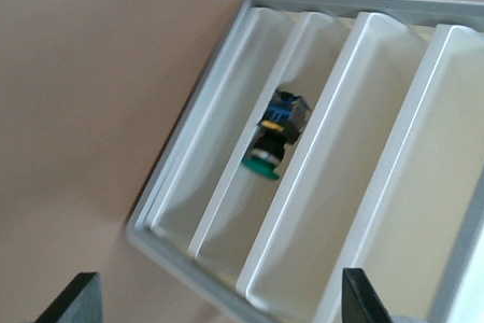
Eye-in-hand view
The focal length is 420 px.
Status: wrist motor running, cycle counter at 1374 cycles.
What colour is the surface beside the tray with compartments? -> The surface beside the tray is brownish-beige.
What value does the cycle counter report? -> The cycle counter reports 1374 cycles.
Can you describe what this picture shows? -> A pale tray with long parallel compartments lies on a brownish surface, with a small dark component with a green end in one compartment and gripper fingertips at the bottom edge.
Do you need to move left to be aligned with the button at pixel (x=273, y=149)? Reply YES or NO. -> NO.
What's the end-effector-frame vertical offset between the gripper's line and the button at pixel (x=273, y=149)? Answer in a sentence. -> That's 2.1 centimetres up, gripper frame.
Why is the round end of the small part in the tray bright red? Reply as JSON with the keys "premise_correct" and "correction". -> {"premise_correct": false, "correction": "The round end of the small part is green, not red."}
